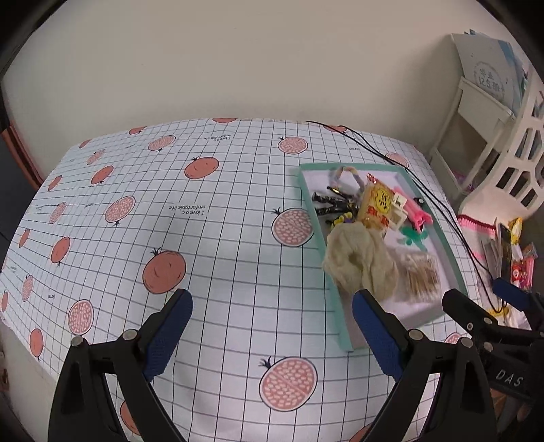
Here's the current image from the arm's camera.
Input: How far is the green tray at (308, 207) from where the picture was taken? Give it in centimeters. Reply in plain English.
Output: Relative to the camera, the green tray at (308, 207) sits at a depth of 31.4 cm.
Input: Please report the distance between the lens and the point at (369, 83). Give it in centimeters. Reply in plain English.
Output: The estimated depth of the point at (369, 83) from the camera is 39.9 cm.
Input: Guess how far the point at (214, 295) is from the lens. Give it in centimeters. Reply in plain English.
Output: The point at (214, 295) is at a depth of 24.8 cm.
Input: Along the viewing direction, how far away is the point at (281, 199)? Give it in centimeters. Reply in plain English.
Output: The distance from the camera to the point at (281, 199) is 33.4 cm.
